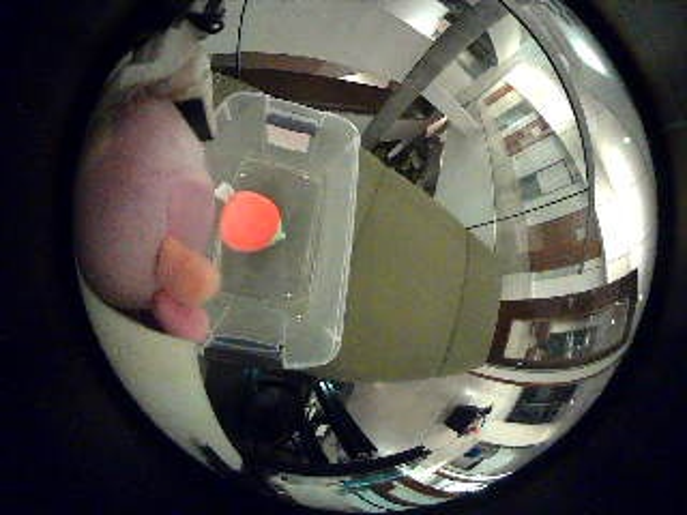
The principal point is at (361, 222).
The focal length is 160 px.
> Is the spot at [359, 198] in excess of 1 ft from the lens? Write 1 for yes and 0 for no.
1
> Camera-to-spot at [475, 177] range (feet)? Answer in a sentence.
The spot at [475, 177] has a depth from the camera of 10.2 ft.
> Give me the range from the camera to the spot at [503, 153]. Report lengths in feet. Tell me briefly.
The spot at [503, 153] is at a depth of 8.6 ft.
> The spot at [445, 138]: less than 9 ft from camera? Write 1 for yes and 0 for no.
0
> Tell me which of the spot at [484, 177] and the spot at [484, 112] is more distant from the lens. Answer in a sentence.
Out of the spot at [484, 177] and the spot at [484, 112], the one further from the camera is the spot at [484, 112].
